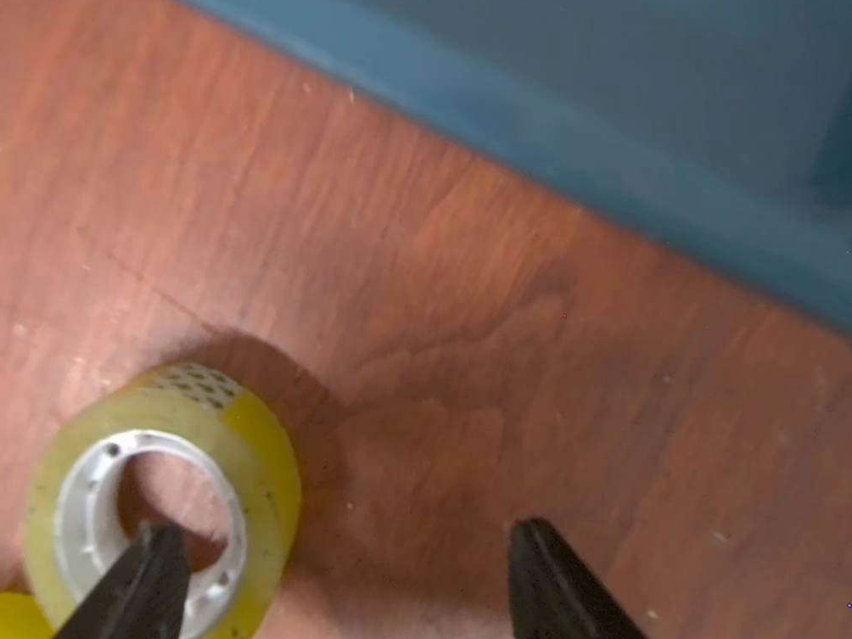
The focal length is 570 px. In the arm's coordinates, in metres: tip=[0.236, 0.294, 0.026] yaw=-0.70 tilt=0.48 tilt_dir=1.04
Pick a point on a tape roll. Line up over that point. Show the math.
Tape roll: pixel (267, 480)
Where the gripper would land: (370, 512)
Error right in the image: about -0.017 m
Error up in the image: about 0.011 m
Image right, in the arm's axes = (cos(yaw), sin(yaw)) = (cos(-0.70), sin(-0.70)) = (0.765, -0.644)
Image up, in the arm's axes = (-sin(yaw), cos(yaw)) = (0.644, 0.765)
Move = error right * image right + error up * image up = -0.017 * (0.765, -0.644) + 0.011 * (0.644, 0.765) = (-0.006, 0.019) m
Target = tip + move = (0.236, 0.294) + (-0.006, 0.019) = (0.230, 0.313) m
Length of the move = sqrt((-0.006)^2 + 0.019^2) = 0.01992 m
Already lined up (within 0.02 m)? 0.01992 < 0.02, so yes
